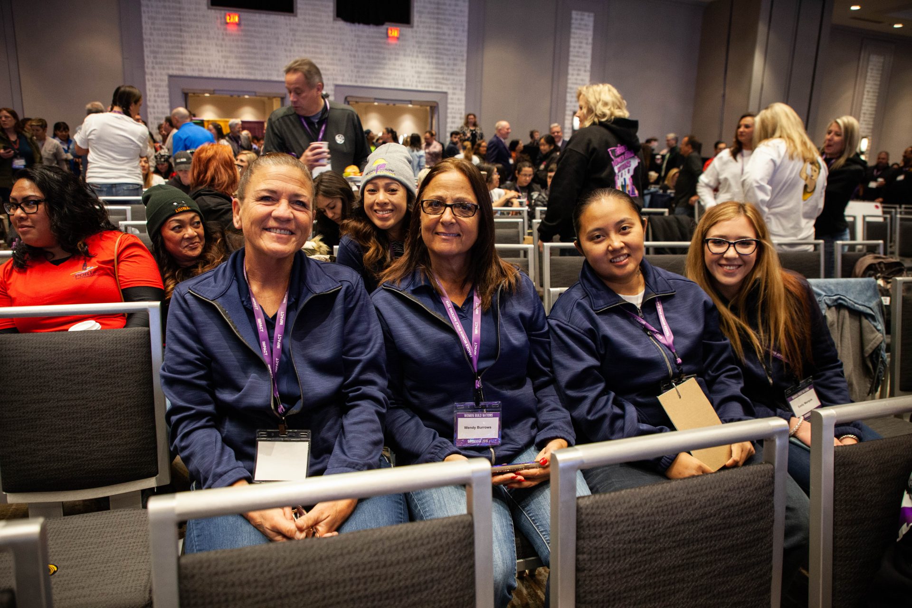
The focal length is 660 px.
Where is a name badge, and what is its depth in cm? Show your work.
Pixel: (282, 456)
Edges: (253, 470), (309, 440)
Size in the image = √((309 - 253)² + (470 - 440)²) = 64 px
Actual size ≈ 12.9 cm
Depth = focal length × actual size / size in the image = 660 × 12.9 / 64 = 133.0 cm
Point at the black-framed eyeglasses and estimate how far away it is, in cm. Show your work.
Pixel: (452, 207)
Edges: (422, 205), (477, 210)
Size in the image = √((477 - 422)² + (210 - 205)²) = 55 px
Actual size ≈ 13.4 cm
Depth = focal length × actual size / size in the image = 660 × 13.4 / 55 = 160.8 cm
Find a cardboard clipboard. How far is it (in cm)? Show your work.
Pixel: (695, 418)
Edges: (677, 386), (722, 466)
Size in the image = √((722 - 677)² + (466 - 386)²) = 92 px
Actual size ≈ 21.1 cm
Depth = focal length × actual size / size in the image = 660 × 21.1 / 92 = 151.4 cm
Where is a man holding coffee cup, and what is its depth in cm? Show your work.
Pixel: (316, 124)
Edges: (285, 68), (361, 168)
Size in the image = √((361 - 285)² + (168 - 68)²) = 126 px
Actual size ≈ 55.2 cm
Depth = focal length × actual size / size in the image = 660 × 55.2 / 126 = 289.1 cm
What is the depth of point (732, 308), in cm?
177.7
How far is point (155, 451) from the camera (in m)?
1.480
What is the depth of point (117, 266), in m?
1.883
